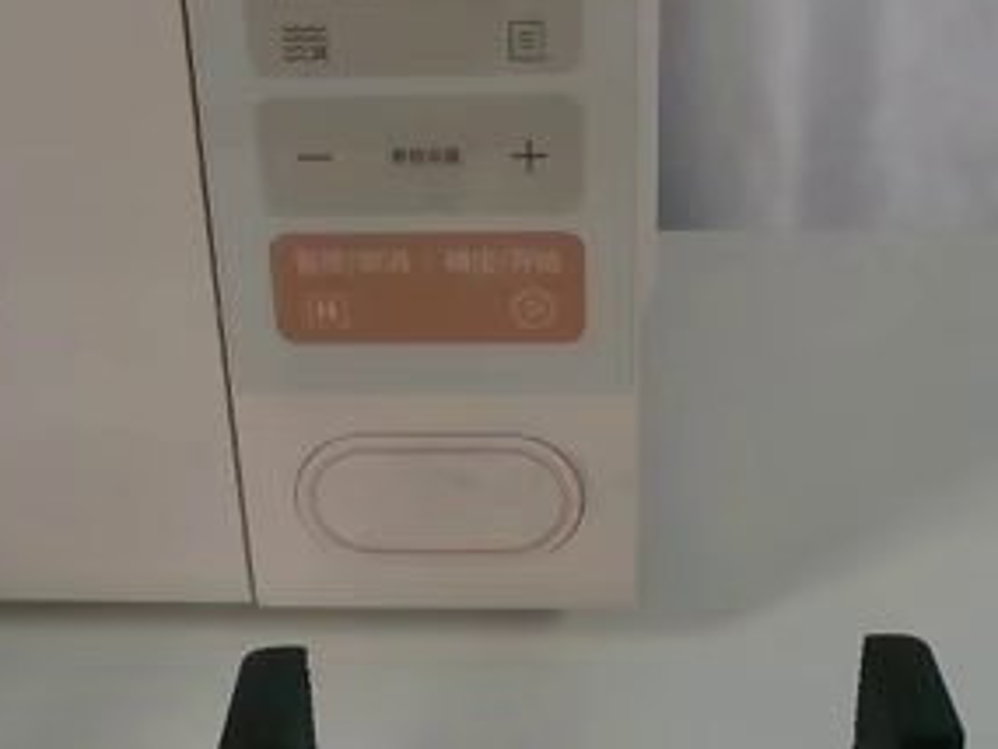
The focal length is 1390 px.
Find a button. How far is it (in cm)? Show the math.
Position in the image: (439, 502)
Endpoints: (295, 495), (583, 495)
Size in pixels = 583 - 295 = 288 px
Actual size ≈ 5.8 cm
Depth = focal length × actual size / size in pixels = 1390 × 5.8 / 288 = 28.0 cm
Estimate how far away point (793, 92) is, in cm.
57.1
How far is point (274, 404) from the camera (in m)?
0.270
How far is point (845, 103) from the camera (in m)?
0.571
